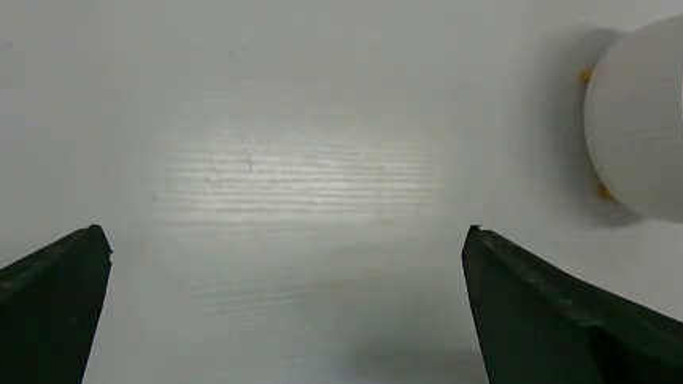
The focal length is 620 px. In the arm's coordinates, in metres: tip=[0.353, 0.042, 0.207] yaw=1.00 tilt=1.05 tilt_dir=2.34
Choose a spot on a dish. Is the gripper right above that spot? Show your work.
Dish: at (639, 124)
Going straight down, the gripper lands at: (155, 246)
Offset right in the picture ≈ 0.286 m
Offset up in the picture ≈ 0.074 m
Picture right, in the arm's axes = (cos(yaw), sin(yaw)) = (cos(1.00), sin(1.00)) = (0.540, 0.841)
Picture up, in the arm's axes = (-sin(yaw), cos(yaw)) = (-0.841, 0.540)
Move = offset right × picture right + offset up × picture up = 0.286 × (0.540, 0.841) + 0.074 × (-0.841, 0.540) = (0.092, 0.280) m
New position = tip + move = (0.353, 0.042) + (0.092, 0.280) = (0.445, 0.322) m
Length of the move = √(0.092² + 0.280²) = 0.295 m
Lined up (within 0.02 m)? 0.295 ≥ 0.02, so no
